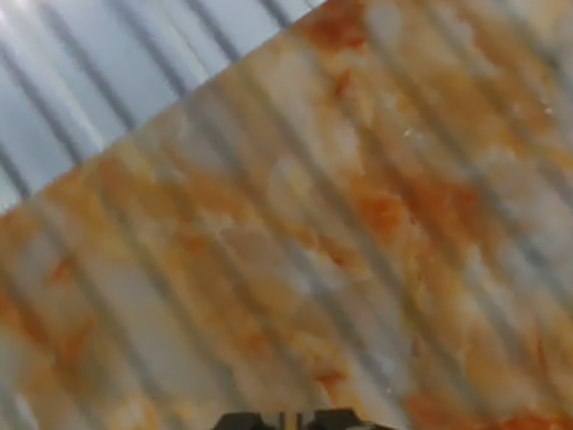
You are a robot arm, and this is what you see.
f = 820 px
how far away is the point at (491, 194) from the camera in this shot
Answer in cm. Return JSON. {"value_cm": 51.7}
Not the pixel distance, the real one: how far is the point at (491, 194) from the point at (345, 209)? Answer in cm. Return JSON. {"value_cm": 9.2}
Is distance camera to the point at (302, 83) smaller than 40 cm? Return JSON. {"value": false}
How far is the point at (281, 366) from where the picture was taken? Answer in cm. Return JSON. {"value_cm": 51.4}
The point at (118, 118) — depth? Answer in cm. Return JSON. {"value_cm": 53.9}
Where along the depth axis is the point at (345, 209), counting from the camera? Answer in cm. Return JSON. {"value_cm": 52.2}
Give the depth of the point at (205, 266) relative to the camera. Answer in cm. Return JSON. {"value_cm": 52.3}
